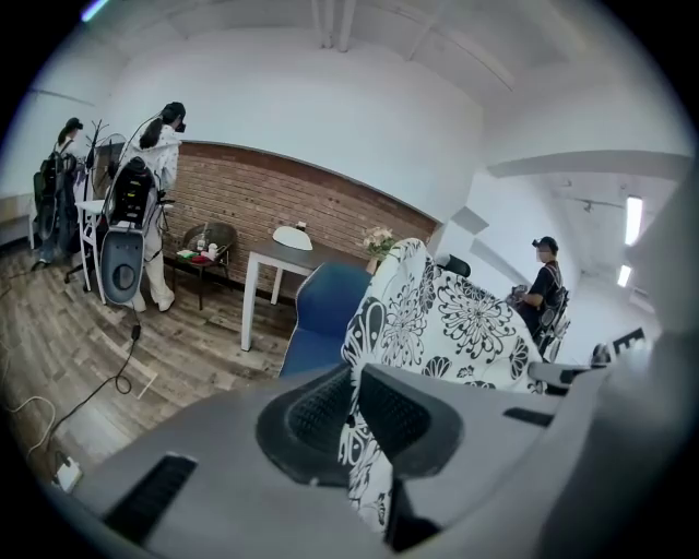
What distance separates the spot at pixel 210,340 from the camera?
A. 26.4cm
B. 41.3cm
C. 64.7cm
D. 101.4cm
D.
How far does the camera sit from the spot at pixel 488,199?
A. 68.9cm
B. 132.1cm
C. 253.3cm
B.
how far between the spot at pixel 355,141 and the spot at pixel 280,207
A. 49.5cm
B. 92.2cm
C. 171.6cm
B.
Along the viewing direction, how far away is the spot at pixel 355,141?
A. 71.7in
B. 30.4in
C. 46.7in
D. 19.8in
C.
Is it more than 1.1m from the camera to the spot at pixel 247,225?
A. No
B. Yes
B.
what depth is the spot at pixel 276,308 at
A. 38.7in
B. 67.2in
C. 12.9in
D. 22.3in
B.
